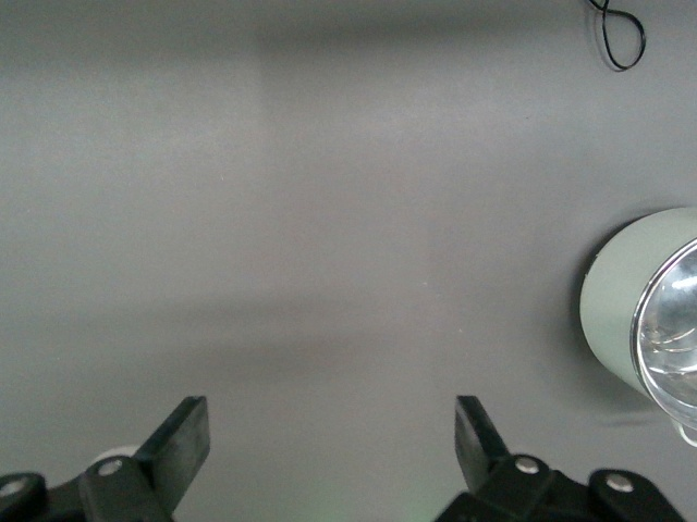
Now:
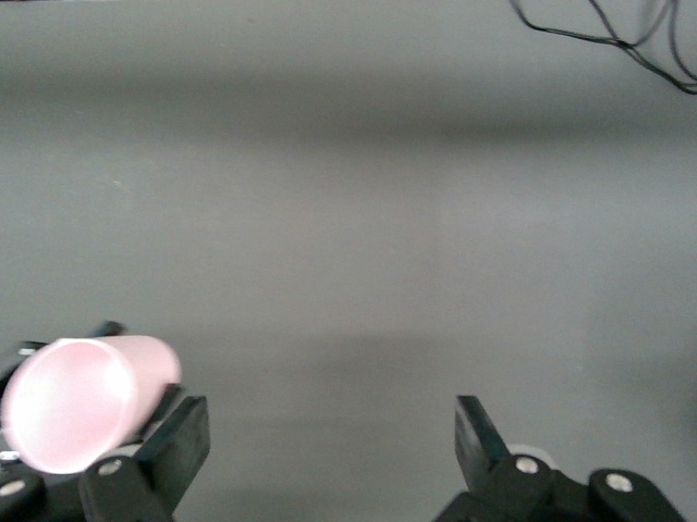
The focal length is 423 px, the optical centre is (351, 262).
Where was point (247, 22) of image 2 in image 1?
out of view
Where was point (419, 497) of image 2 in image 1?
[282, 418]
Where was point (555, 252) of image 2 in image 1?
[388, 166]
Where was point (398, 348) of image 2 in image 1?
[241, 275]
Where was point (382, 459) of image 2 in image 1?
[241, 385]
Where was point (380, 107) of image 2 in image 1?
[189, 21]
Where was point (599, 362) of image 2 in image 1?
[443, 276]
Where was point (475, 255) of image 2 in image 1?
[306, 174]
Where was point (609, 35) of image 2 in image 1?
out of view
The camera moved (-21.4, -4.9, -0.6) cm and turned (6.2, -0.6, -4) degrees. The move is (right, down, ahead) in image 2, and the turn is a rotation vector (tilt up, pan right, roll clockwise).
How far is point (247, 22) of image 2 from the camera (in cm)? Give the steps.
In image 1: out of view, so can't triangulate
Estimated depth ≈ 55.4 cm
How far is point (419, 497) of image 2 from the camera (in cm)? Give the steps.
In image 1: (282, 418)
Lens distortion: small
Without the rotation = (282, 418) rotated by (-6.2, 0.6, 4) degrees = (271, 467)
Disparity in x = 271 - 419 = -148 px
Pixels from centre = 271 - 351 = -80 px
Depth = (focal length * move right - pixels from centre * move ahead) / disparity = (423 * (-21.4) - (-80) * (-0.6)) / (-148) = (-9052.2 - 48) / (-148) = -9100.2 / (-148) = 61.5 cm
